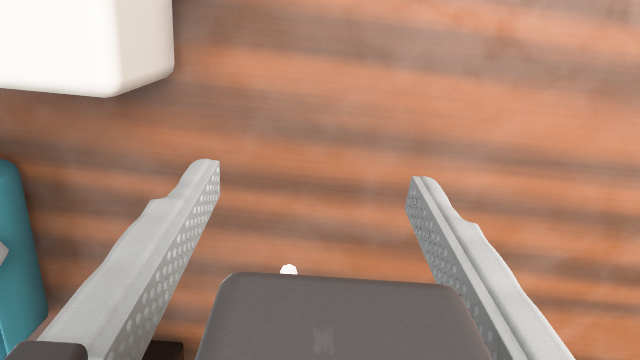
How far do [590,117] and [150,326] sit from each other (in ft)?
1.009

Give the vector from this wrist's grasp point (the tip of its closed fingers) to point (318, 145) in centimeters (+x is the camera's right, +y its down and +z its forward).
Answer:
(0.1, -2.8, 11.7)

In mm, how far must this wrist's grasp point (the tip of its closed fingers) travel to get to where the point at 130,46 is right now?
117

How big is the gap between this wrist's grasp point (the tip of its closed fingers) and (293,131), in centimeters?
12.0

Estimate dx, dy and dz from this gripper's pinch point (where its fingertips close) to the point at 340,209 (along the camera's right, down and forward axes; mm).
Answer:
(18, 21, 136)

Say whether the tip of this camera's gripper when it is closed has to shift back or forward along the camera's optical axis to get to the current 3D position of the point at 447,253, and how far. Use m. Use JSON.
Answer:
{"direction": "back", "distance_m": 0.048}

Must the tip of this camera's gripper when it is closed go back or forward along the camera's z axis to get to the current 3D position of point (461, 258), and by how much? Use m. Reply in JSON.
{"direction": "back", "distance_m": 0.055}

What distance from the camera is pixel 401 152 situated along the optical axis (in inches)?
11.31

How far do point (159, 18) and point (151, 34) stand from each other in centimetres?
1.5

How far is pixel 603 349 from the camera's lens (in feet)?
1.179

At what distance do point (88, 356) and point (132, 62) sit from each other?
16.3 centimetres

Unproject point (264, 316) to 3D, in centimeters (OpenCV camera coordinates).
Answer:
(-0.6, 1.5, 4.3)

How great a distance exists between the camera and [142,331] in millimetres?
90

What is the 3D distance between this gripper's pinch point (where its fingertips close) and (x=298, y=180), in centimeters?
12.8

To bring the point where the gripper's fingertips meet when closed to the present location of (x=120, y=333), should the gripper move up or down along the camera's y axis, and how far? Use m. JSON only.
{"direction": "down", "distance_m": 0.029}

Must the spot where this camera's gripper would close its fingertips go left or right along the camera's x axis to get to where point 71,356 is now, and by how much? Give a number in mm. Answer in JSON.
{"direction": "left", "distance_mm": 42}

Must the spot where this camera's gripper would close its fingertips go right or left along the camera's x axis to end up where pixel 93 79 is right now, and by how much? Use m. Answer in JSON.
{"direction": "left", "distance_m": 0.102}

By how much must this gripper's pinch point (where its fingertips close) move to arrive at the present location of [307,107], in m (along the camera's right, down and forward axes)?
(-0.007, -0.054, 0.106)

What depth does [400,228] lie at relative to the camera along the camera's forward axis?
1.022 ft

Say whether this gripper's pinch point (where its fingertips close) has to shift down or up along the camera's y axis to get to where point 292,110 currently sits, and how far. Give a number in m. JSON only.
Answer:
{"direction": "up", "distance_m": 0.052}
